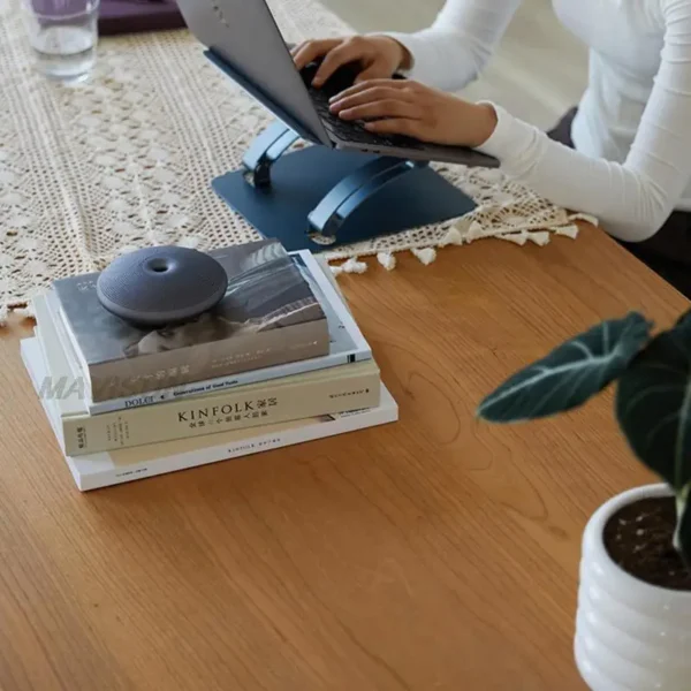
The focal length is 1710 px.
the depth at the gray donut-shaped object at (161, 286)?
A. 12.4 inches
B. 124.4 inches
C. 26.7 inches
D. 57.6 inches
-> D.
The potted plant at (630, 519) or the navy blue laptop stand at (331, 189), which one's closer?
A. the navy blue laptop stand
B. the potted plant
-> B.
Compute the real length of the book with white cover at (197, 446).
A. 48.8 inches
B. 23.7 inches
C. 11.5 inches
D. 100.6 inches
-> C.
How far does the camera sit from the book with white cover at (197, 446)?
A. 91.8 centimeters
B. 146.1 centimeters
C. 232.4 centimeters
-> B.
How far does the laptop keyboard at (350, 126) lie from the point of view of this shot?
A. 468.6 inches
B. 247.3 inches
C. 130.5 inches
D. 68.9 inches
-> D.
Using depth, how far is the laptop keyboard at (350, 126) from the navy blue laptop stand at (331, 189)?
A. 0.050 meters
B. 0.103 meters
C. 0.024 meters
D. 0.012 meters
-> B.
